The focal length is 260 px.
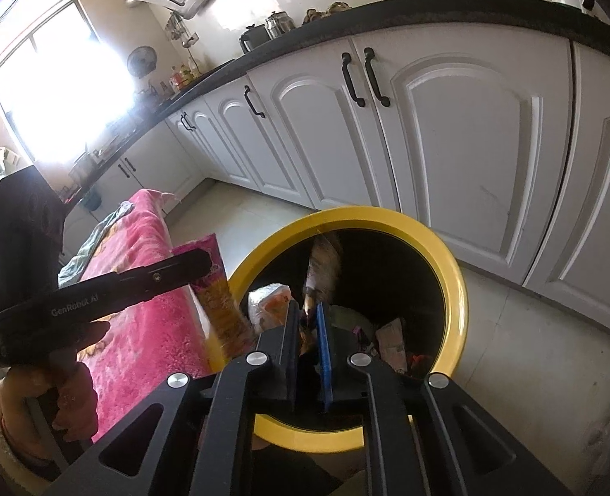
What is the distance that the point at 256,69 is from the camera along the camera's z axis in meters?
0.574

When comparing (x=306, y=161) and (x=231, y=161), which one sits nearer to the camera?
(x=306, y=161)

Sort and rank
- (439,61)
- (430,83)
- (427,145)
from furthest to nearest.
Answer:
(427,145)
(430,83)
(439,61)

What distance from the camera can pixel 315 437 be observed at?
0.520 ft

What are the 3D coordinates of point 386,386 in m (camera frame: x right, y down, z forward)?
(0.024, 0.042, 0.066)

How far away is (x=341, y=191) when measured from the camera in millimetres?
804

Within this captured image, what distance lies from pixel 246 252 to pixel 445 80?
1067mm

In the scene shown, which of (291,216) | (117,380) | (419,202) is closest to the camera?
(117,380)

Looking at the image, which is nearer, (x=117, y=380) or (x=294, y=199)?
(x=117, y=380)

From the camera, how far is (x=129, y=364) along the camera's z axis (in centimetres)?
21.7

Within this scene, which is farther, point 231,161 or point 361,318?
point 231,161

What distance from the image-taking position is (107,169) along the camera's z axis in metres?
1.288

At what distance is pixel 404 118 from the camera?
430mm

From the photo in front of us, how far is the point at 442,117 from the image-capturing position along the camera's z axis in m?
0.366

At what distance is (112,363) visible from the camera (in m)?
0.229

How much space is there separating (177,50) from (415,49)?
7.685ft

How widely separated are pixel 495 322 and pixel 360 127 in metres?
0.633

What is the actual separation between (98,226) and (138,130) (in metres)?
1.263

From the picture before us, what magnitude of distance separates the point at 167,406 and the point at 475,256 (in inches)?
27.66

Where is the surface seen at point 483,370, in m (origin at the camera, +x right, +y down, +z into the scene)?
(0.463, 0.319, 0.482)

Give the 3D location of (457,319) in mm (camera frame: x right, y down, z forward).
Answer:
(124, 58, 173)

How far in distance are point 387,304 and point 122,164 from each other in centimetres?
182.1

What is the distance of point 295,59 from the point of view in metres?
0.470
